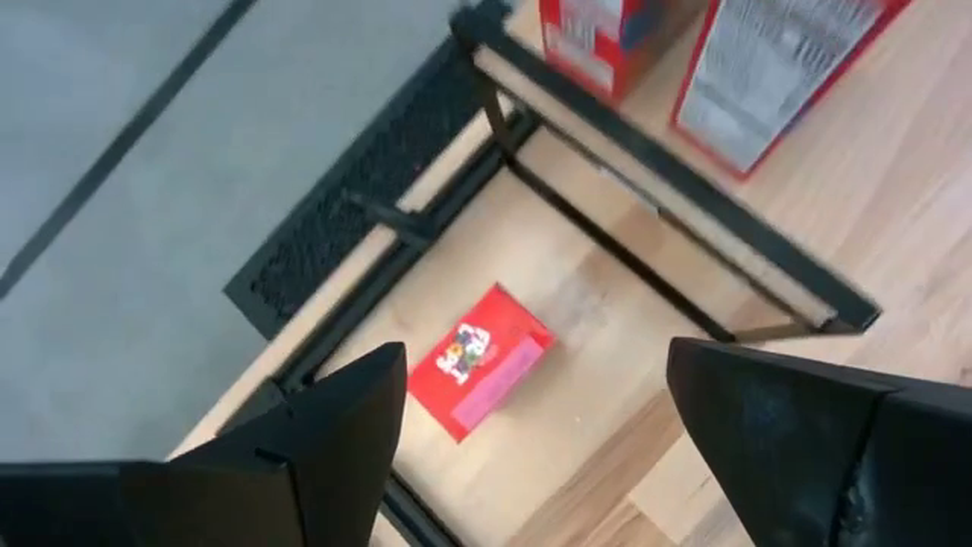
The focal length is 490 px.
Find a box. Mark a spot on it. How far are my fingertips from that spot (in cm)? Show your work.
Where the fingertips would meet: at (536, 364), depth ~ 11.0 cm
Box: at (480, 359), depth ~ 24.2 cm
Ahead = object depth - fingertip depth = 24.2 - 11.0 = 13.2 cm
Right of the fingertips ~ -1.5 cm
Down from the fingertips ~ 2.1 cm
Total distance = sqrt(ahead**2 + right**2 + down**2) = sqrt(13.2**2 + (-1.5)**2 + 2.1**2) = 13.4 cm
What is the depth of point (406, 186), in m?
0.713
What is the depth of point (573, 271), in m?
0.366
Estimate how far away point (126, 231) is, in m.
1.482
